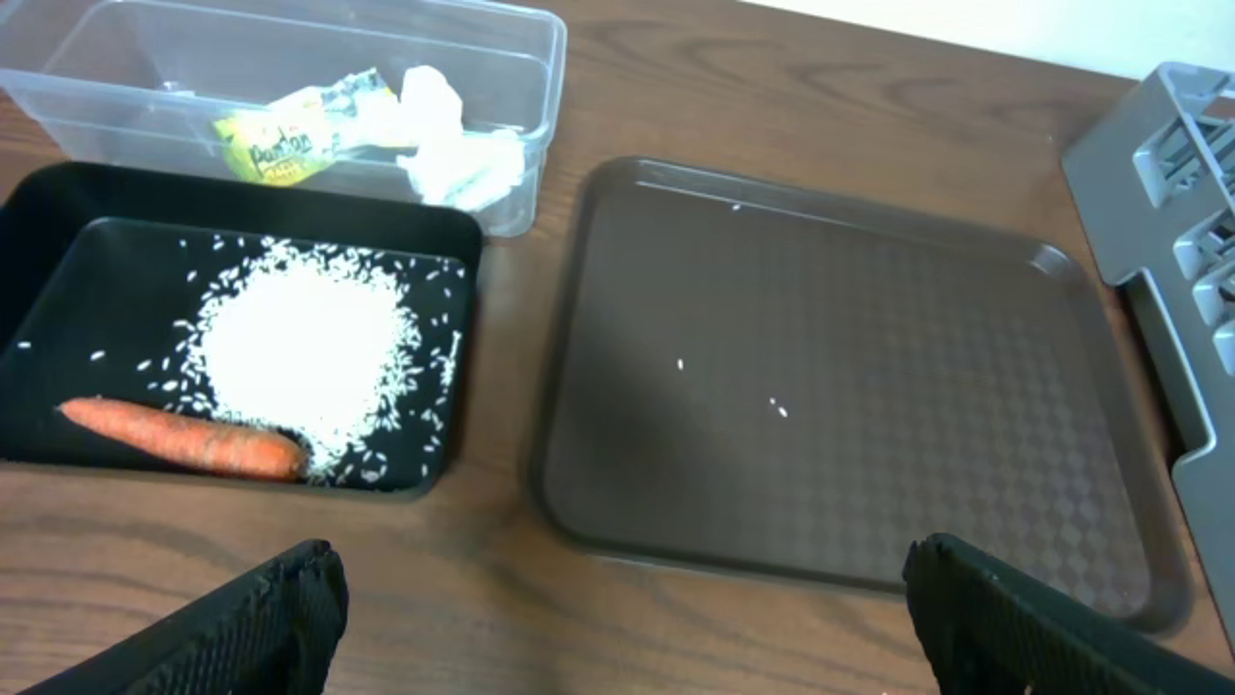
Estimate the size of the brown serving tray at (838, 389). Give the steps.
Real size ≈ 41.2 cm
Edge pixels: (555, 343), (1150, 455)
Size in the image = √((1150 − 555)² + (455 − 343)²) = 605 px
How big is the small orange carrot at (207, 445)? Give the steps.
Real size ≈ 13.4 cm
Edge pixels: (66, 416), (302, 465)
Size in the image = √((302 − 66)² + (465 − 416)²) = 241 px
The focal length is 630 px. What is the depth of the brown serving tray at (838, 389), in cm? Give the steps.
Depth = focal length × real size ÷ size in the image = 630 × 41.2 ÷ 605 = 42.9 cm
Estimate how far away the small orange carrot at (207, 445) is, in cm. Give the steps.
Depth = focal length × real size ÷ size in the image = 630 × 13.4 ÷ 241 = 35.0 cm
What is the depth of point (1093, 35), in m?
0.63
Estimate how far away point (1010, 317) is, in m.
0.47
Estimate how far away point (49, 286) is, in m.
0.38
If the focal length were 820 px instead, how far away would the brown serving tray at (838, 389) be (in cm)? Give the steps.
Depth = focal length × real size ÷ size in the image = 820 × 41.2 ÷ 605 = 55.8 cm
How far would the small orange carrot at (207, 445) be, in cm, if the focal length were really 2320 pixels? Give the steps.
Depth = focal length × real size ÷ size in the image = 2320 × 13.4 ÷ 241 = 129.0 cm
